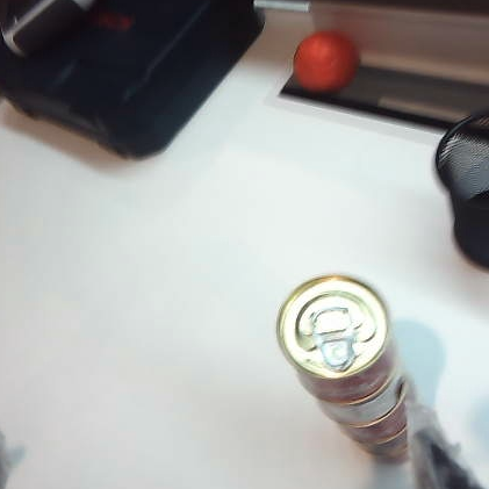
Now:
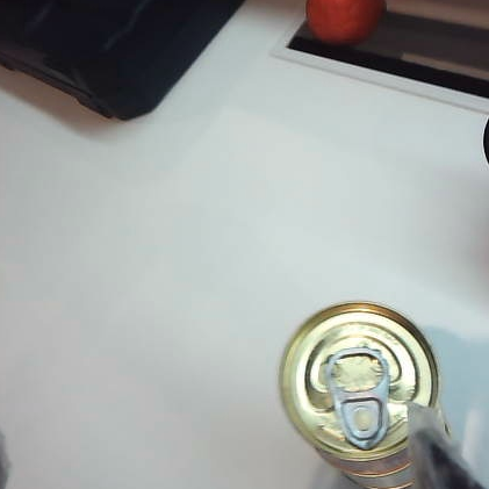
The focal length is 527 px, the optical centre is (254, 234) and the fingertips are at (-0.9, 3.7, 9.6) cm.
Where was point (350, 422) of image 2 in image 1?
[327, 355]
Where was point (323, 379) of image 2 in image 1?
[308, 328]
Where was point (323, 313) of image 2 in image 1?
[308, 283]
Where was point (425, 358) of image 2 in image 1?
[381, 312]
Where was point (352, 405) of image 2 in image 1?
[329, 344]
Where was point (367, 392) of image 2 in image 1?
[339, 334]
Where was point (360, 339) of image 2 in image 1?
[335, 300]
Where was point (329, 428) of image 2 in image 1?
[312, 360]
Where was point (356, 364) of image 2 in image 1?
[332, 316]
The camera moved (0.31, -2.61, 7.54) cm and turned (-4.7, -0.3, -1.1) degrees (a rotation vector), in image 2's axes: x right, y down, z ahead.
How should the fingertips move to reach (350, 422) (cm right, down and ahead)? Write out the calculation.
Match in image 1: (327, 355)
Lens distortion: small
With the camera's turn undone = (327, 355) rotated by (4.7, 0.3, 1.1) degrees = (327, 312)
Disparity in y = 312 - 422 = -110 px
Pixels from centre = 312 - 234 = 78 px
Depth = (focal length * move down - pixels from centre * move ahead) / disparity = (527 * (-2.61) - 78 * 7.54) / (-110) = (-1375.47 - 588.12) / (-110) = -1963.59 / (-110) = 17.9 cm
Right of the camera = (x - centre x) * depth / focal length = (350 - 254) * 17.9 / 527 = 3.3 cm
Down from the camera = (y - centre y) * depth / focal length = (422 - 234) * 17.9 / 527 = 6.4 cm
From the fingertips = (right, down, depth) - fingertips = (3.3, 6.4, 17.9) - (-0.9, 3.7, 9.6) = (4.2, 2.7, 8.3) cm
If I closed now, would that point be between the fingertips? no
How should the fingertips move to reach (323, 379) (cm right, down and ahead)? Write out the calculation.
Match in image 1: (308, 328)
Lens distortion: small
With the camera's turn undone = (308, 328) rotated by (4.7, 0.3, 1.1) degrees = (309, 285)
Disparity in y = 285 - 379 = -94 px
Pixels from centre = 285 - 234 = 51 px
Depth = (focal length * move down - pixels from centre * move ahead) / disparity = (527 * (-2.61) - 51 * 7.54) / (-94) = (-1375.47 - 384.54) / (-94) = -1760.01 / (-94) = 18.7 cm
Right of the camera = (x - centre x) * depth / focal length = (323 - 254) * 18.7 / 527 = 2.4 cm
Down from the camera = (y - centre y) * depth / focal length = (379 - 234) * 18.7 / 527 = 5.1 cm
From the fingertips = (right, down, depth) - fingertips = (2.4, 5.1, 18.7) - (-0.9, 3.7, 9.6) = (3.3, 1.4, 9.1) cm
If I closed now, would that point be between the fingertips? no
